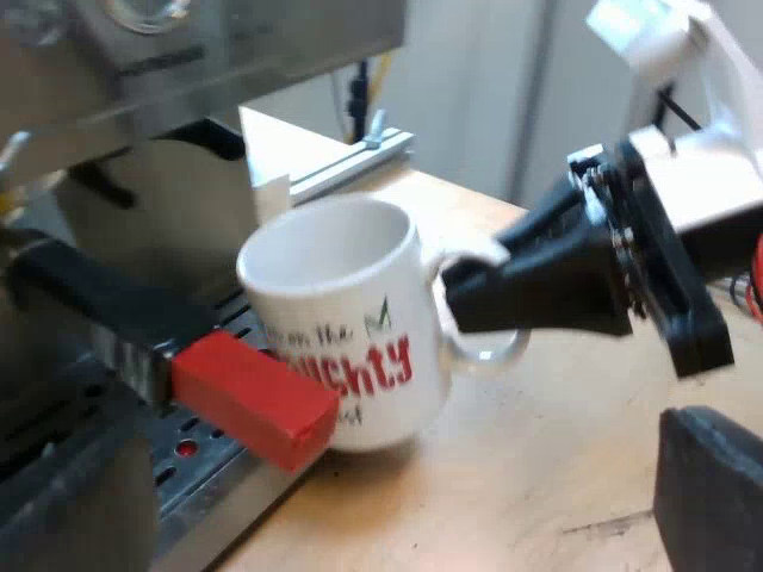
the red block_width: 2.4 centimetres
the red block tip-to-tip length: 4.9 centimetres
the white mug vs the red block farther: the white mug
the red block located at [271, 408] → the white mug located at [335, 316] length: 10.3 centimetres
